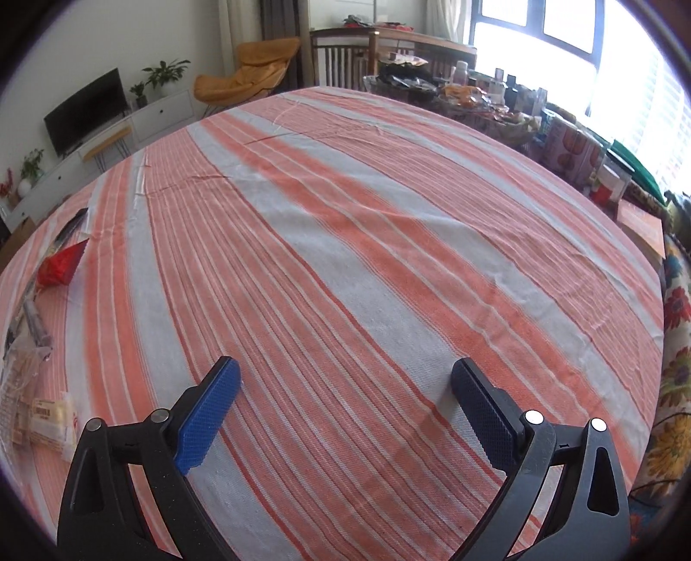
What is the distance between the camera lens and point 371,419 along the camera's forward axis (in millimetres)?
101

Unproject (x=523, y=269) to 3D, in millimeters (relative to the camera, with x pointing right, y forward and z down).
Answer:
(120, 147, -11)

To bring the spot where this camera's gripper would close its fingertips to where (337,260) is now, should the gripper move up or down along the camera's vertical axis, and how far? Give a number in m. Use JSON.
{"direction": "up", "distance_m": 0.051}

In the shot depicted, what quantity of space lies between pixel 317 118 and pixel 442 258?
27.6 centimetres

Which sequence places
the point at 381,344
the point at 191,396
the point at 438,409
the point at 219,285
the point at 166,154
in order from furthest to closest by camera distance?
the point at 166,154 → the point at 219,285 → the point at 381,344 → the point at 438,409 → the point at 191,396

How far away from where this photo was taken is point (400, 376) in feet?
0.37

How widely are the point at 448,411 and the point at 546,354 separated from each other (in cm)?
6.9

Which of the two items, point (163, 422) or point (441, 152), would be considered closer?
point (163, 422)

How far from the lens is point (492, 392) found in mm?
78

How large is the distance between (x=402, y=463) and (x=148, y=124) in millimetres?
2777

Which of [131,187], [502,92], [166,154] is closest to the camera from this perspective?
[131,187]

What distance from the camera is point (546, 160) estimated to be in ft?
1.39

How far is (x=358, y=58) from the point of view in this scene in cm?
131.9

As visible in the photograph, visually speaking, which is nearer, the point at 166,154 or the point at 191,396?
the point at 191,396

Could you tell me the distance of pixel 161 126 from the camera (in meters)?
1.69

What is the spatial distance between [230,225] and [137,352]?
108 mm

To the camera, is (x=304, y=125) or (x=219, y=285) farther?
(x=304, y=125)

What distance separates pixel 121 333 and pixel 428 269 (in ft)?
0.64

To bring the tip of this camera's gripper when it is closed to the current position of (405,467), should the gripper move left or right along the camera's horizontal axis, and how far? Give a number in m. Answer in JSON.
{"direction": "right", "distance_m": 0.025}

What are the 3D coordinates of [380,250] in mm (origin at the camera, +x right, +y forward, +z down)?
(23, 157, -21)

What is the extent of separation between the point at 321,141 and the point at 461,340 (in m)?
0.24

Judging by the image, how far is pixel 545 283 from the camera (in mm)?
139

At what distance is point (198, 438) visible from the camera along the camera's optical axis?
0.07m

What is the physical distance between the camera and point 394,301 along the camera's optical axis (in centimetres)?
13.5

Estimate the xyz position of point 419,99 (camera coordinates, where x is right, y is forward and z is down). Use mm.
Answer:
(191, 521, -460)

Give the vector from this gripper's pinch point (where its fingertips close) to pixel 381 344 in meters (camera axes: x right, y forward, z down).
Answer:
(0.017, -0.008, -0.009)

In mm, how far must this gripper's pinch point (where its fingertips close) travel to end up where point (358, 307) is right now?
27
